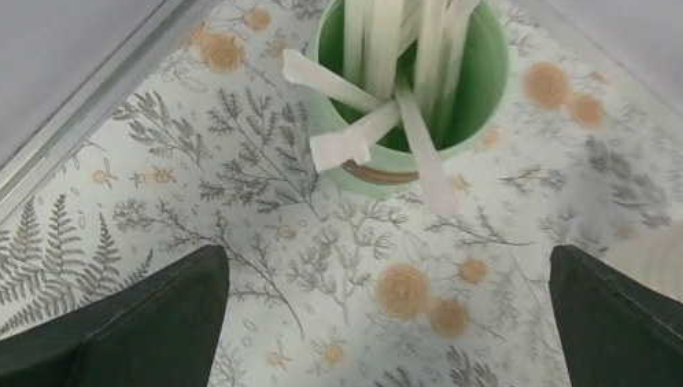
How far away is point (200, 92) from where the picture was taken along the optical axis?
0.446 meters

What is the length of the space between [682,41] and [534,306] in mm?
227

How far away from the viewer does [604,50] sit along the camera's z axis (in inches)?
18.47

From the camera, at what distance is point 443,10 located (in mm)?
291

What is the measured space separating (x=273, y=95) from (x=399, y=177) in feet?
0.481

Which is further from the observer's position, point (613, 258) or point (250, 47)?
point (250, 47)

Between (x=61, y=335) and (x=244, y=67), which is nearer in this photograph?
(x=61, y=335)

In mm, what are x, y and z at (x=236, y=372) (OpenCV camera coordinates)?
(-72, 124, 423)

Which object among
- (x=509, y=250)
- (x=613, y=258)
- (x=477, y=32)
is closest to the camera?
(x=477, y=32)

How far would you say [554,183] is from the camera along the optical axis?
0.457 metres

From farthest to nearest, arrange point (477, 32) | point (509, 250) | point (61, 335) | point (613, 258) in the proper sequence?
point (509, 250)
point (613, 258)
point (477, 32)
point (61, 335)

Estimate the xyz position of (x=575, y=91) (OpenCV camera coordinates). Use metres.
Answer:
(0.194, -0.084, 0.468)

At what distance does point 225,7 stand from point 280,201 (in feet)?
0.506

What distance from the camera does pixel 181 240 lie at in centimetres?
43.2

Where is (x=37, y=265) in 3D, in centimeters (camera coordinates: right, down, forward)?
(-20.5, 4.9, 42.3)

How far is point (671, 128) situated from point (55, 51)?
475 millimetres

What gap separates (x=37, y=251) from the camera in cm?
42.5

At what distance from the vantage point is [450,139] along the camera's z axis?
0.356 m

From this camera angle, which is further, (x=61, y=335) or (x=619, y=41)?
(x=619, y=41)

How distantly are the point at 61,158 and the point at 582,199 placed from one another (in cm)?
39.1

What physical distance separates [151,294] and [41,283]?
356mm

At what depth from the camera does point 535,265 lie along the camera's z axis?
17.62 inches

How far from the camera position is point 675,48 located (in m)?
0.417
